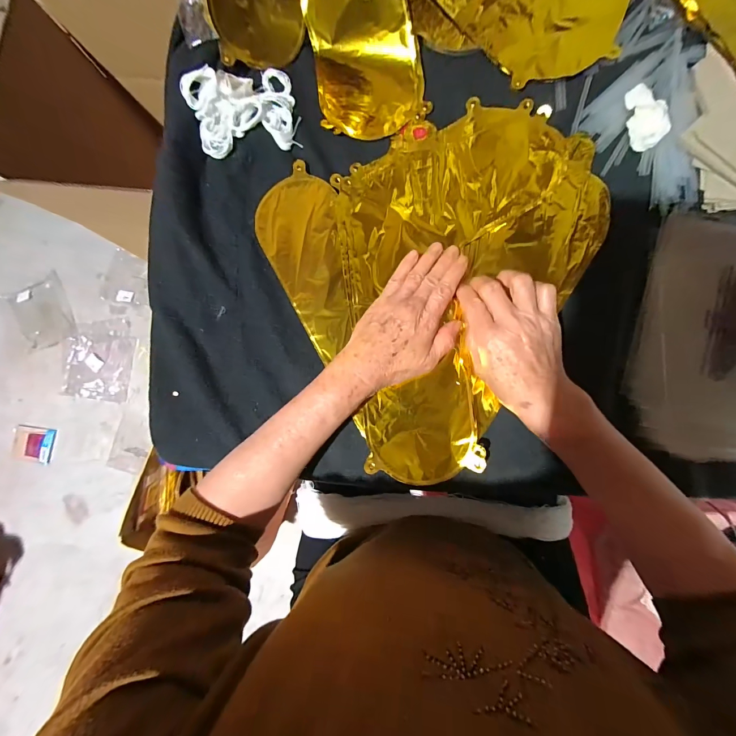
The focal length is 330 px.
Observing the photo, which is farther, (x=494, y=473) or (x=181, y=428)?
(x=181, y=428)

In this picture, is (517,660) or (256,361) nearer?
(517,660)

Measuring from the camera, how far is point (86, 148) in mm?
807

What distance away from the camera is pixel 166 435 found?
0.391 meters

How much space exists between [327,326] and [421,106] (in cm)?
28.8

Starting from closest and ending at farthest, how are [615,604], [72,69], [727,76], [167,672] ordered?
[167,672] < [727,76] < [615,604] < [72,69]

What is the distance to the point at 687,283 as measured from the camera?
0.338 meters

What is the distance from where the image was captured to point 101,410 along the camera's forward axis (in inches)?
45.28

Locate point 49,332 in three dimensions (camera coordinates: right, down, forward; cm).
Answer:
(-114.0, -12.9, 117.2)

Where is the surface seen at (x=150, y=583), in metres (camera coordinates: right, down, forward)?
(-0.162, 0.160, 0.243)

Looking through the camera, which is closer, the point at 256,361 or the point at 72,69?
the point at 256,361

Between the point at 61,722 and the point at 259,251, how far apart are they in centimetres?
39.8

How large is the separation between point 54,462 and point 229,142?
136.2 cm

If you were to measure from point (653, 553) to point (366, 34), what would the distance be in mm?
616

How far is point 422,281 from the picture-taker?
36.2cm

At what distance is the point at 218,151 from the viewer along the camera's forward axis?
39.9cm

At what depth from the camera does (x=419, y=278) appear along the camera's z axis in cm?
36.3

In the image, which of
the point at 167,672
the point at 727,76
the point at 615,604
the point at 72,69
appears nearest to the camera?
the point at 167,672

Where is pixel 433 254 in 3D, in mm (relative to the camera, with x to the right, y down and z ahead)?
(74, -128, 369)

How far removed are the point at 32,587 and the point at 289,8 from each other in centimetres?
175.4

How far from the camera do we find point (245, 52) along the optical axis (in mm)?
396

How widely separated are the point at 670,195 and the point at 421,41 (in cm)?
33.4

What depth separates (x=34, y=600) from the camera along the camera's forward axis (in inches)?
45.09
